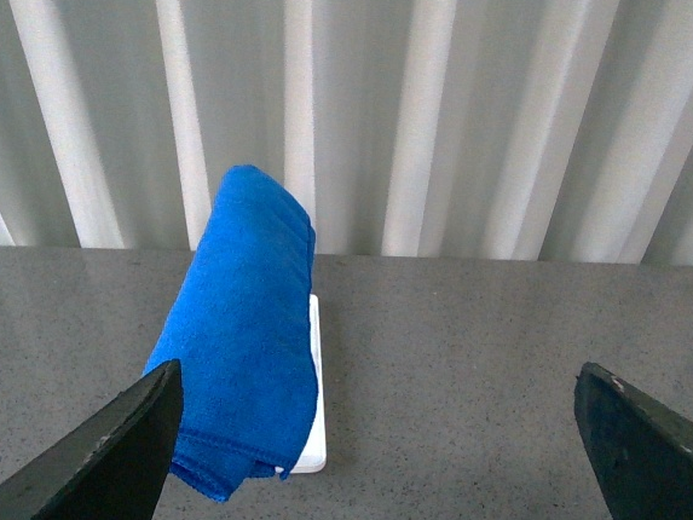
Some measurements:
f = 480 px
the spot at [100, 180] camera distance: 633 millimeters
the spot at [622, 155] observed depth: 681 millimeters
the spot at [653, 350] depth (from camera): 573 millimeters
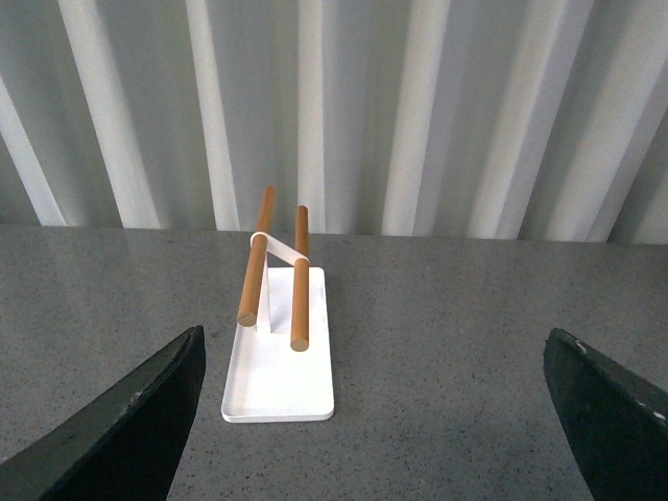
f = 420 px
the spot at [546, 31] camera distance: 553 millimeters
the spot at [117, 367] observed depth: 446 millimeters
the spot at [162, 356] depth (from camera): 85 millimeters
